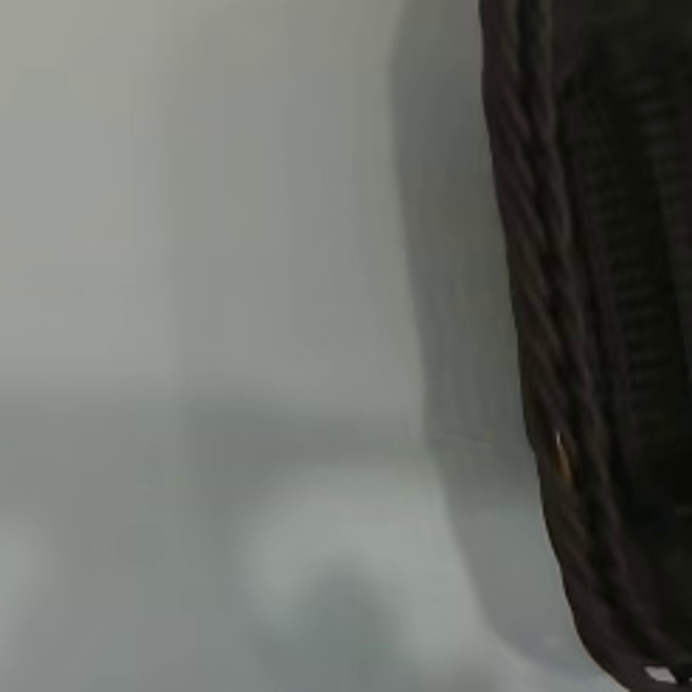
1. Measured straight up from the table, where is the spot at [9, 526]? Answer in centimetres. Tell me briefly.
Relative to the table, the height of the spot at [9, 526] is 0.0 cm.
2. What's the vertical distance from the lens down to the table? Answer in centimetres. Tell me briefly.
The camera is 48.9 cm above the table.
